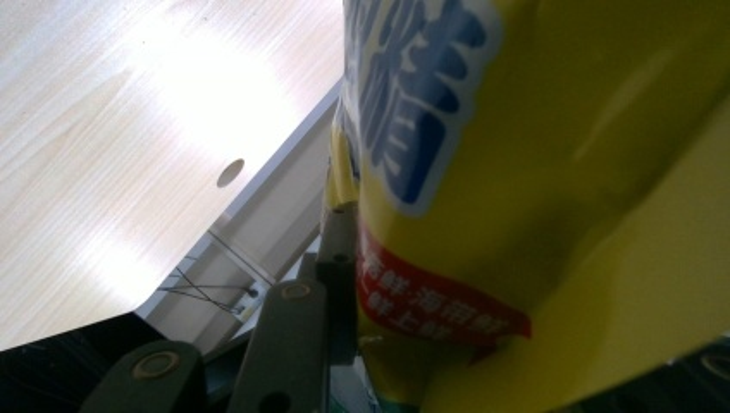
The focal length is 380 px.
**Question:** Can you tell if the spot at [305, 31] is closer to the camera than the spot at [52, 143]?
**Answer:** no

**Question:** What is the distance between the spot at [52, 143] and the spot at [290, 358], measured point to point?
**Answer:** Just about 284 millimetres.

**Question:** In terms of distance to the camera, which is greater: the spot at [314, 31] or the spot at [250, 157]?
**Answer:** The spot at [250, 157], by depth.

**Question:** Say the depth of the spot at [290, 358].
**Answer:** 60 millimetres.

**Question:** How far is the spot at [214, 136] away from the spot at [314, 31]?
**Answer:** Straight line: 168 millimetres.

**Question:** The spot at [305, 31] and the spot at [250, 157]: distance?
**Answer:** They're about 225 millimetres apart.

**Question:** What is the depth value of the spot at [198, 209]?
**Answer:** Looks like 561 millimetres.

